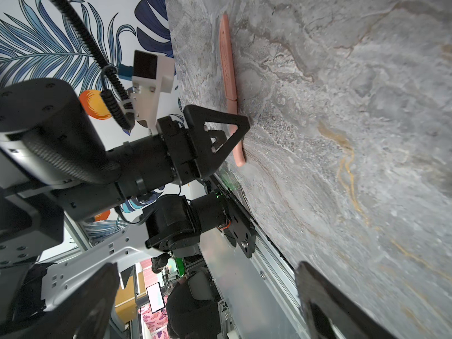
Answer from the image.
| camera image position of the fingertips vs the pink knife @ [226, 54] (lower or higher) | lower |
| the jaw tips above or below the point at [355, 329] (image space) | above |
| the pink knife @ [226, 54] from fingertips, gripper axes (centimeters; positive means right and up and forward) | [+2.0, +9.8, +19.9] |
